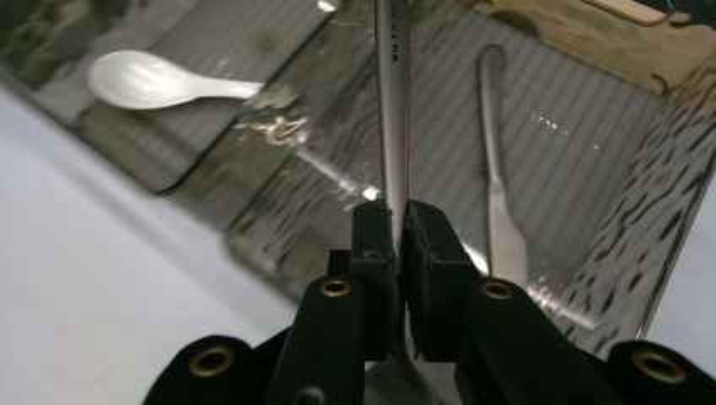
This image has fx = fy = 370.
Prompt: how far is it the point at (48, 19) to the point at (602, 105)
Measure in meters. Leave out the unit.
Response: 0.40

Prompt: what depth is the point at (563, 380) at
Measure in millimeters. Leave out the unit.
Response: 49

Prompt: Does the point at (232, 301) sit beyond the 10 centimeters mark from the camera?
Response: yes

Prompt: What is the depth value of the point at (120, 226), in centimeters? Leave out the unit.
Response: 23

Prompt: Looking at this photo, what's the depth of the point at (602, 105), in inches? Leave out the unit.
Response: 10

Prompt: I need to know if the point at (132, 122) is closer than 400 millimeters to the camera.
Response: yes

